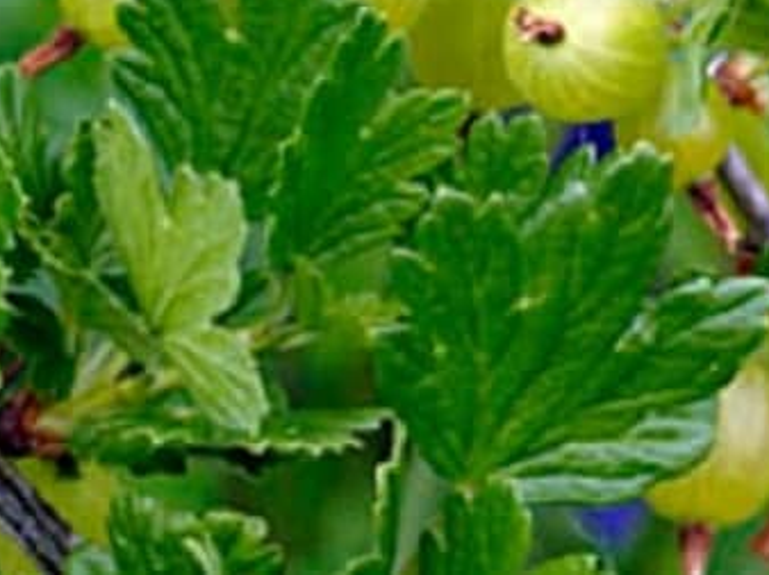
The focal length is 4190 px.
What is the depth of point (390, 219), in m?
0.399
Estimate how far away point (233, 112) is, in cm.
39.9
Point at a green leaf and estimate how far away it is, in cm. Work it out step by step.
Position in the image: (563, 339)
Endpoints: (381, 348), (763, 326)
Size in the image = √((763 − 381)² + (348 − 326)²) = 383 px
Physical size ≈ 3.6 cm
Distance = focal length × physical size ÷ size in the image = 4190 × 3.6 ÷ 383 = 39.4 cm
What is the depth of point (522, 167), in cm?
39.8
